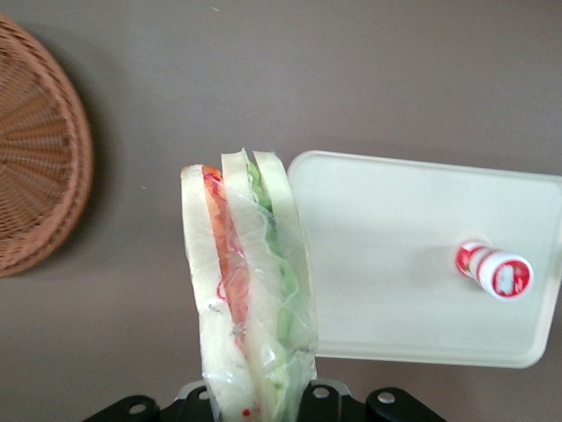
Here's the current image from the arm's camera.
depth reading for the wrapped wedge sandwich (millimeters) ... 127
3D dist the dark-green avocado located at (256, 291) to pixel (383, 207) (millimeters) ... dark-green avocado not found
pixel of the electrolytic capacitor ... can't see any electrolytic capacitor
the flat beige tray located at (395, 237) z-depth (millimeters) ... 484
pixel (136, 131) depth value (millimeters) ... 452
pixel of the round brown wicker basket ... (21, 154)
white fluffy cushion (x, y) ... white fluffy cushion not visible
